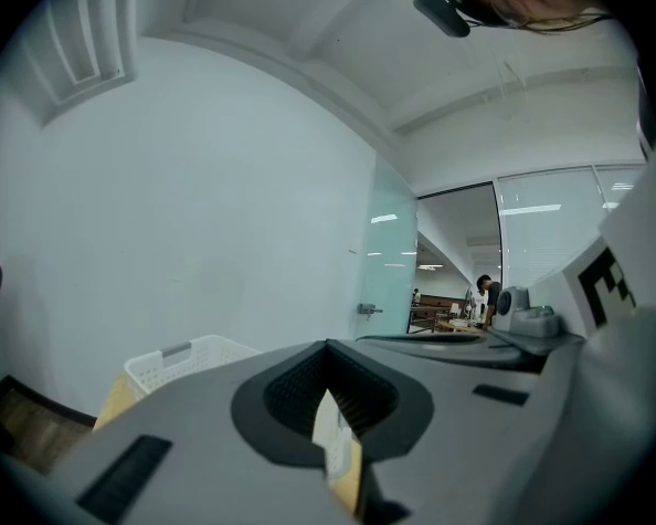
The z-distance from the camera to point (287, 312) is 0.9m.
By my estimate, point (415, 252) is 1.7m from the camera.
The 3D distance between point (433, 212) and point (198, 232) comes to 3.2m.
By my estimate, point (198, 232) is 0.6m from the camera.
Seen from the camera, point (474, 203) lies at a depth of 2.4m.
